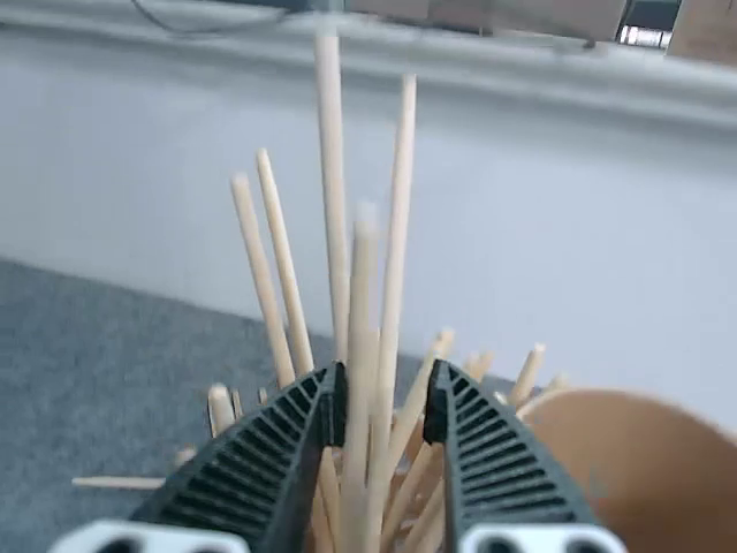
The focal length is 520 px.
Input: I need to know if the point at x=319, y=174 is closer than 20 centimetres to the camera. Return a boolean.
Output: False
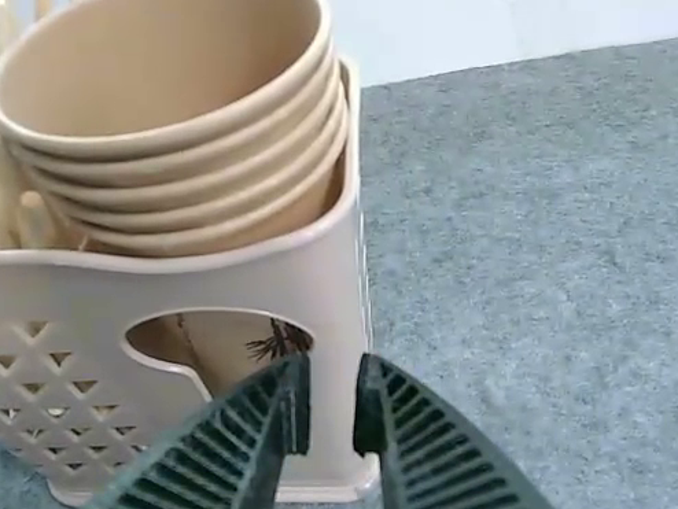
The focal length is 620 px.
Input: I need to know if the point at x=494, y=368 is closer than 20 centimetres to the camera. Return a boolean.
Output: False
